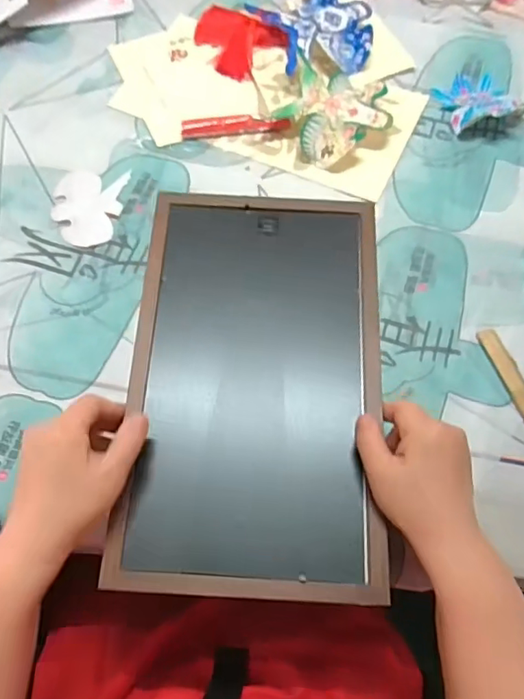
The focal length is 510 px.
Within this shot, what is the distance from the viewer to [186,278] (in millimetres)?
456

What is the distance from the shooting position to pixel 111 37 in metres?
0.678

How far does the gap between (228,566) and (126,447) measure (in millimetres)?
110

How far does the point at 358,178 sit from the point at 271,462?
0.344 metres

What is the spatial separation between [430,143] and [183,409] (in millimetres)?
428

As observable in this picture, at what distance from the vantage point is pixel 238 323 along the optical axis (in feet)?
1.433

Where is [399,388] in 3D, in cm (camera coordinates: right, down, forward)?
(12.4, 3.7, 46.0)

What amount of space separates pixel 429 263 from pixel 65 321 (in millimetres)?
359

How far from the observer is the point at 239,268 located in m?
0.463

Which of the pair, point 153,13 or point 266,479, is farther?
point 153,13

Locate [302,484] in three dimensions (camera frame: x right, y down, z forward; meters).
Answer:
(0.030, 0.101, 0.368)

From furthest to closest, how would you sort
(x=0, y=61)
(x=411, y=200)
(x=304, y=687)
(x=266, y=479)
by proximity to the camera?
(x=0, y=61) > (x=411, y=200) > (x=304, y=687) > (x=266, y=479)

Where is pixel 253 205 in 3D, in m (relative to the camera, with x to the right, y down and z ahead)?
(-0.008, -0.129, 0.493)

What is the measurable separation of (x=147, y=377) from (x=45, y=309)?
0.150 meters

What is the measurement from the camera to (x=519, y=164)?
0.600 m

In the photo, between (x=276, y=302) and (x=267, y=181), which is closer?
(x=276, y=302)

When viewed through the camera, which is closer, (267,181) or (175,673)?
(175,673)

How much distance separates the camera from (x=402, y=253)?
1.734 feet

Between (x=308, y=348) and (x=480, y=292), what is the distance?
0.199 meters

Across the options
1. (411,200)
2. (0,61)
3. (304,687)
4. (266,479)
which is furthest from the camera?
(0,61)

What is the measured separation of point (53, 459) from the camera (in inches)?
12.74

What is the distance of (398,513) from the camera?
341 mm

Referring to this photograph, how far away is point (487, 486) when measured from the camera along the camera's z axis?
415 mm
